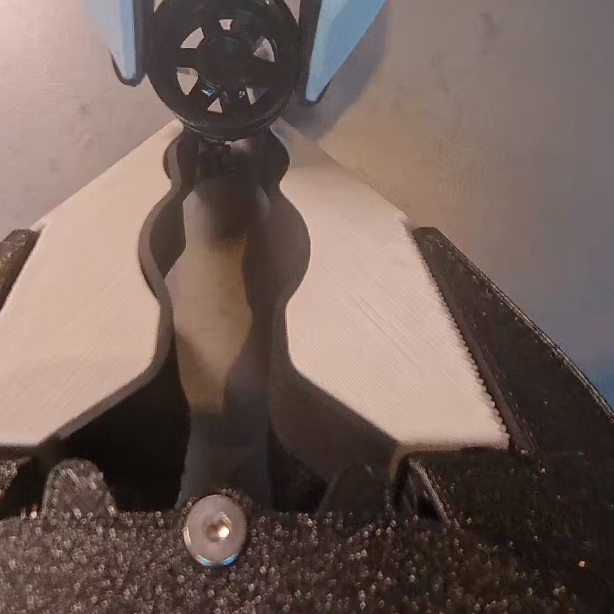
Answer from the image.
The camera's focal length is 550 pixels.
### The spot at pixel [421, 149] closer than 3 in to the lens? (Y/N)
N

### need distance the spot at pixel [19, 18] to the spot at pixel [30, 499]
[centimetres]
14.5 cm

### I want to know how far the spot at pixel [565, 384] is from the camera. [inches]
3.1 in

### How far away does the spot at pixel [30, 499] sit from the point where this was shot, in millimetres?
63 mm

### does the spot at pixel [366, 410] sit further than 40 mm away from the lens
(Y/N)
Y

